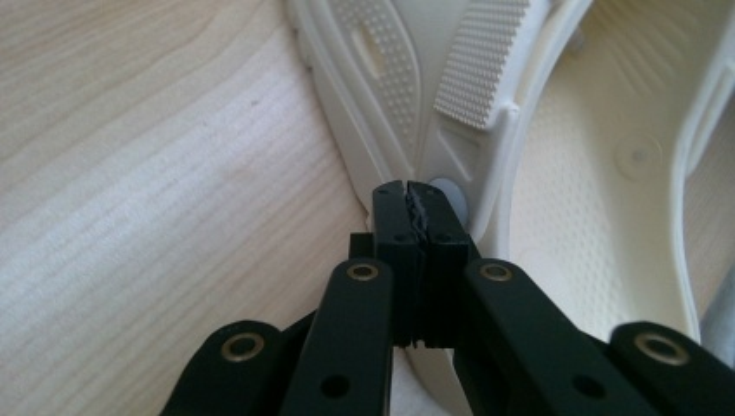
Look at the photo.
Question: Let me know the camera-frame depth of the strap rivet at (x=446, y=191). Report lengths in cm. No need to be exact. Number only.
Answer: 10

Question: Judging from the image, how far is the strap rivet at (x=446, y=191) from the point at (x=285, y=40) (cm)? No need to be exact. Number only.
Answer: 9

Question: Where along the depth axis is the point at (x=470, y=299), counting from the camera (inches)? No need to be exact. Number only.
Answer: 3

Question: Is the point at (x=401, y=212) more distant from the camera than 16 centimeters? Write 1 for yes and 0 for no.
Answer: 0

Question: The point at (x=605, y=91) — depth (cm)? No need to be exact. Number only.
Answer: 18

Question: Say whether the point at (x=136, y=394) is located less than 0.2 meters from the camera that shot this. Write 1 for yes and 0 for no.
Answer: 1

